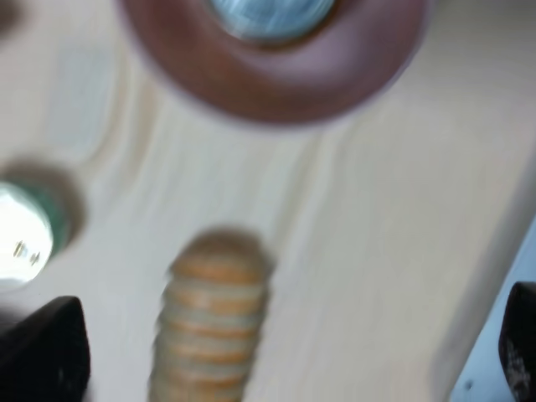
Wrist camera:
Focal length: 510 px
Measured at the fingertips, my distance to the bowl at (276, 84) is 20.9cm.
